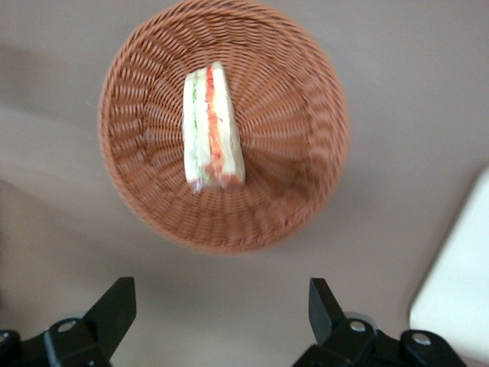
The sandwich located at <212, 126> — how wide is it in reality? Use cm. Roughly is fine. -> 6 cm
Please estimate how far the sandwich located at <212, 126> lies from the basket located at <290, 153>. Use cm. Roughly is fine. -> 13 cm
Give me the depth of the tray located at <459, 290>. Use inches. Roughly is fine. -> 16 in
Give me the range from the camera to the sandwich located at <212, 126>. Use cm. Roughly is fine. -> 30 cm
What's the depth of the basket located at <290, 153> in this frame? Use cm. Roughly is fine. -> 38 cm
